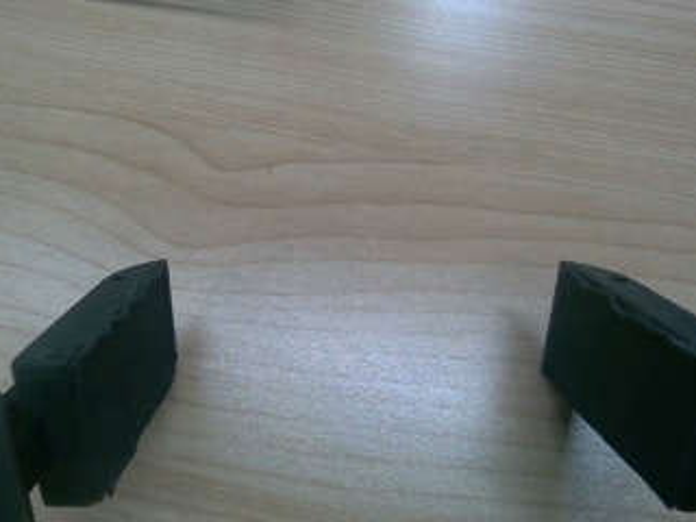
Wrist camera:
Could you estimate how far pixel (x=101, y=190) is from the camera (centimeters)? about 12.1 centimetres
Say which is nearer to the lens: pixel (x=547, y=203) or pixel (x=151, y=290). pixel (x=151, y=290)
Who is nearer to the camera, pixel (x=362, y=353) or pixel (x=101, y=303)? pixel (x=101, y=303)
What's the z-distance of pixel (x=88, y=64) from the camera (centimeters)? about 14.3 centimetres
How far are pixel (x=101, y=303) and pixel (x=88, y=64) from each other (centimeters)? about 10.9 centimetres
